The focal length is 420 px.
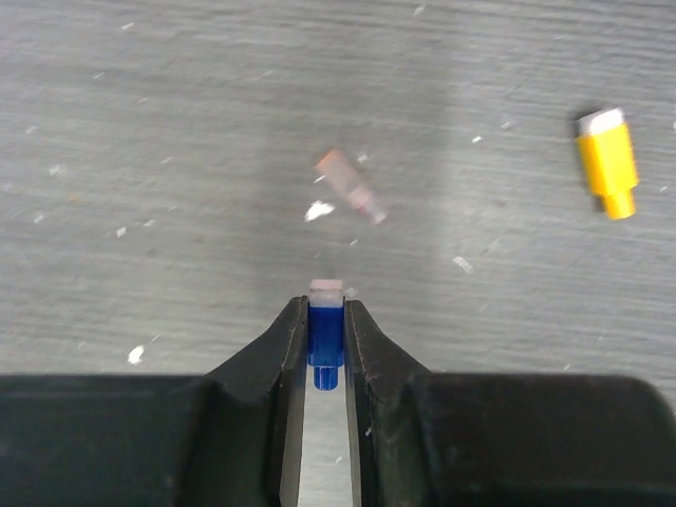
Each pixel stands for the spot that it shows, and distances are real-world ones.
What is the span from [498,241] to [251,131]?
0.109m

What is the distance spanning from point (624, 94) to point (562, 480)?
0.578 feet

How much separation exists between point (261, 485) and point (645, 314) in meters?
0.188

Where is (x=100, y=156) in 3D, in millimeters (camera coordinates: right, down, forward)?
(-92, -40, 164)

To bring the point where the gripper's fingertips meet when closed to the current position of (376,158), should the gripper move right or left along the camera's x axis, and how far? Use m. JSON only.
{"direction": "right", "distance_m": 0.020}

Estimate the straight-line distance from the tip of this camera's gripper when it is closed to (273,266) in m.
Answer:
0.038

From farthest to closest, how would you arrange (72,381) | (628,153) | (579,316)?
(579,316), (628,153), (72,381)

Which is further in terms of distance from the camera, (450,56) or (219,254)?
(219,254)

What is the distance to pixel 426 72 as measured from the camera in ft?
0.507

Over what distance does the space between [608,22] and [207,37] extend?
0.481ft

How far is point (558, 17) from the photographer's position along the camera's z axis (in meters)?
0.149

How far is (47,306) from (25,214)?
0.135 ft

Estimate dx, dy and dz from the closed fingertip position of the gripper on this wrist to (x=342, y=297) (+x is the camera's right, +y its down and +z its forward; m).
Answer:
(0.006, -0.005, -0.009)

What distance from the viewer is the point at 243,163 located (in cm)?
16.4

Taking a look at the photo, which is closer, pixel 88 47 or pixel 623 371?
pixel 88 47

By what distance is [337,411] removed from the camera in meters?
0.195

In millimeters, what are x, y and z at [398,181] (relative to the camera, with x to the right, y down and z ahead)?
(26, -31, 165)

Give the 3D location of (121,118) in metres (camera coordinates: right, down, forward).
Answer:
(-0.082, -0.054, 0.160)

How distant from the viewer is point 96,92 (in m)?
0.158

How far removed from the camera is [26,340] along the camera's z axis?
187mm

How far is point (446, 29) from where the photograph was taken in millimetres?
150

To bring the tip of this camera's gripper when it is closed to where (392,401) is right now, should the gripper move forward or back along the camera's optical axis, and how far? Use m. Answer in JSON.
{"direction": "back", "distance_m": 0.108}

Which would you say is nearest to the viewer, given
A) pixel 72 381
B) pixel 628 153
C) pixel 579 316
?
pixel 72 381

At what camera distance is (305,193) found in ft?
0.549

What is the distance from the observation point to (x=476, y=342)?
0.184 meters

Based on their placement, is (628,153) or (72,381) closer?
(72,381)

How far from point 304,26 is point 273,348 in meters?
0.119
